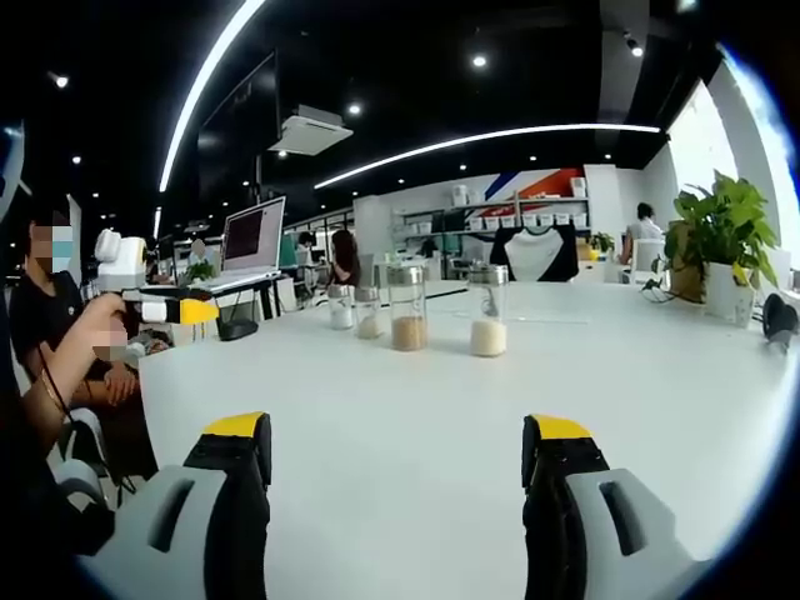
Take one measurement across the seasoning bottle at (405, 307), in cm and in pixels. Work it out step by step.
Physical size ≈ 4.9 cm
Opposite edges: (391, 309), (425, 306)
Size in pixels = √((425 − 391)² + (309 − 306)²) = 34 px
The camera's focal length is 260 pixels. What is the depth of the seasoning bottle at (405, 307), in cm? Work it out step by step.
Distance from the camera = focal length × physical size ÷ size in pixels = 260 × 4.9 ÷ 34 = 37.5 cm
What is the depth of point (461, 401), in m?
0.242
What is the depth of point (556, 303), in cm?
60.5
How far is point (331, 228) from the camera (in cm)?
587.4
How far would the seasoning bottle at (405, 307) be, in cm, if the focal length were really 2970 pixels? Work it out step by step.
Distance from the camera = focal length × physical size ÷ size in pixels = 2970 × 4.9 ÷ 34 = 428.0 cm
